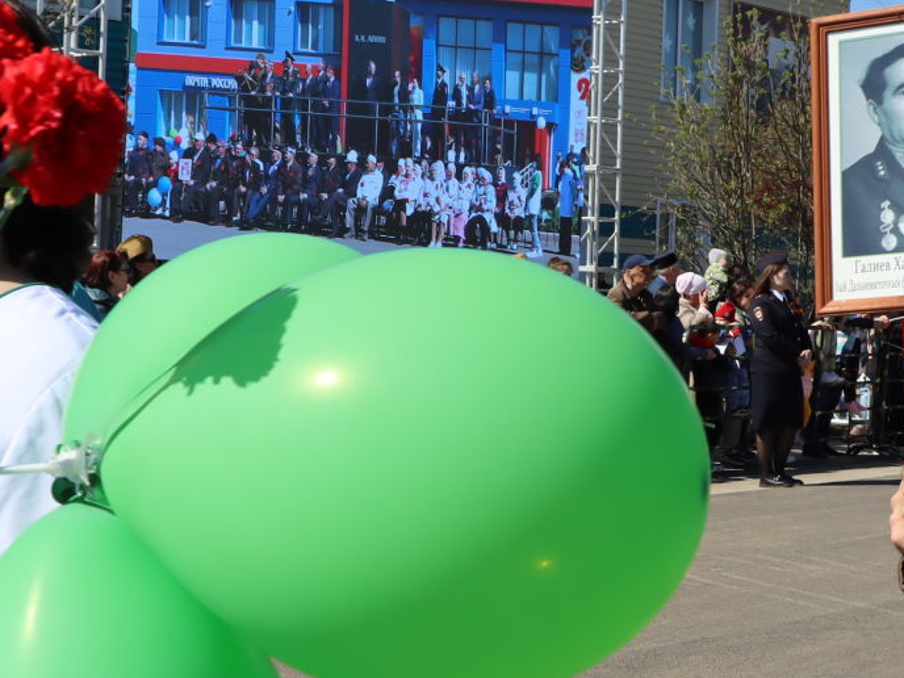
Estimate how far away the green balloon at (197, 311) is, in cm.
178.3
